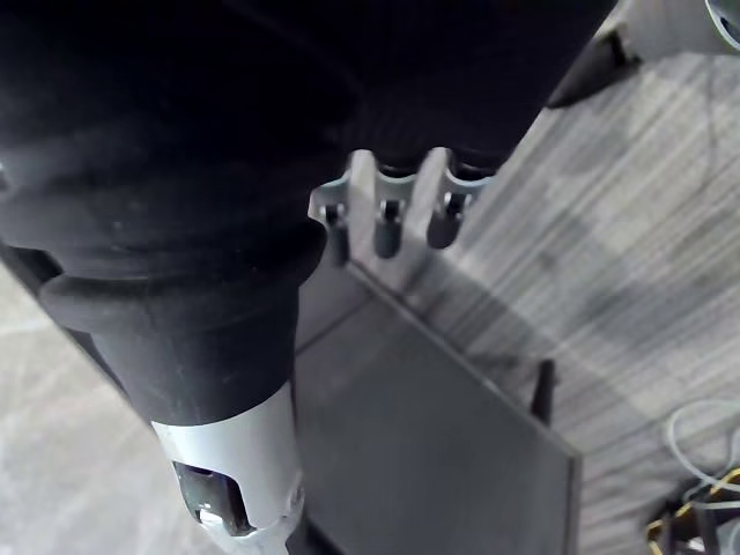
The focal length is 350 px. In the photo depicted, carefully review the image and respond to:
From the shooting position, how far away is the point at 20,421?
273mm

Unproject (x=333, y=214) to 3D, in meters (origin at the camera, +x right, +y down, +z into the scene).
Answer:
(-0.012, -0.035, 0.156)

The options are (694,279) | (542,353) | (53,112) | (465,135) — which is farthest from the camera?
(542,353)

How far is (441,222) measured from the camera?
6.27 inches

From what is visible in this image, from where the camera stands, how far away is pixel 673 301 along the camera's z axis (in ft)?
1.803

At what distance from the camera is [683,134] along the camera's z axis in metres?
0.467

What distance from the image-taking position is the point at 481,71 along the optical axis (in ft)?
0.237

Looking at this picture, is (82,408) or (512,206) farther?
(512,206)

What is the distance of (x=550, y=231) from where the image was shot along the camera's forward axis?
1.984 ft

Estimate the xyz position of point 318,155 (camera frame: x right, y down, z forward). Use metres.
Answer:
(-0.007, -0.024, 0.062)

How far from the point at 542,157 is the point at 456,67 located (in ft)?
1.948

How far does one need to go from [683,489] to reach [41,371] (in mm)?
1000

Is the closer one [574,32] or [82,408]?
[574,32]

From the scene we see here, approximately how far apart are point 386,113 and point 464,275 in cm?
68.4

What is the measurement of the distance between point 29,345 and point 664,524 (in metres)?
1.024

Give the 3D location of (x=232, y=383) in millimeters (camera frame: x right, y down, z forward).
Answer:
(-22, 16, 61)

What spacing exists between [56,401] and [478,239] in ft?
2.126

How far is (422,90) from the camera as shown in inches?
2.89

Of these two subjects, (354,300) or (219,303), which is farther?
(354,300)

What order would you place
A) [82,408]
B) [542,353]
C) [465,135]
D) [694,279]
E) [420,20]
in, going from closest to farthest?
[420,20] < [465,135] < [82,408] < [694,279] < [542,353]

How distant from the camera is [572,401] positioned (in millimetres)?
708

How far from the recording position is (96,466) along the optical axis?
0.277m

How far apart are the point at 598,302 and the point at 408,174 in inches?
24.37
